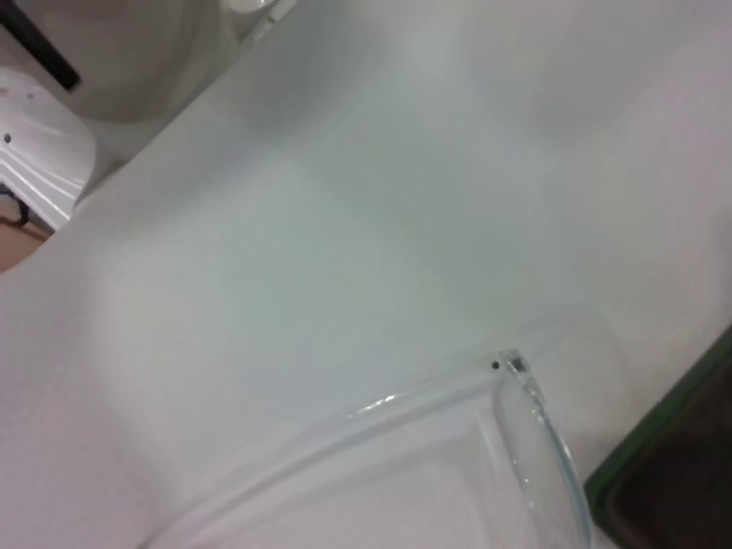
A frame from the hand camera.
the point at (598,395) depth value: 236 millimetres.
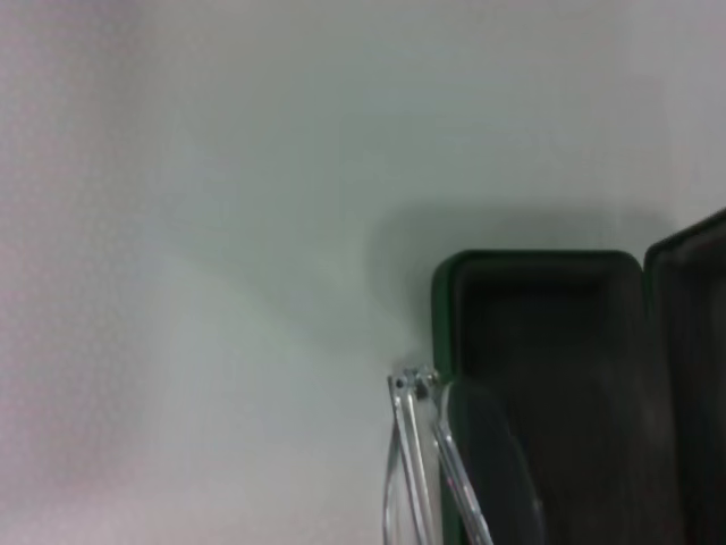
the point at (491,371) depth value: 201 millimetres.
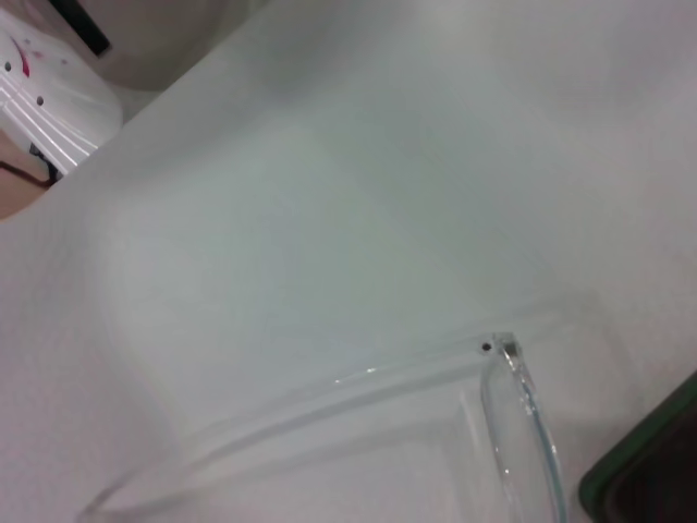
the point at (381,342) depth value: 214 millimetres.
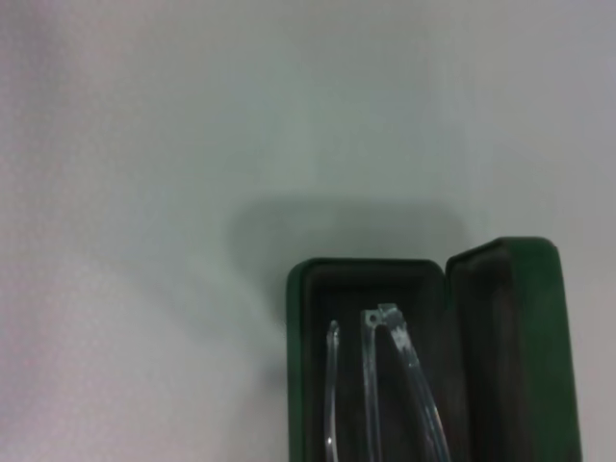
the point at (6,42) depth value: 192 millimetres.
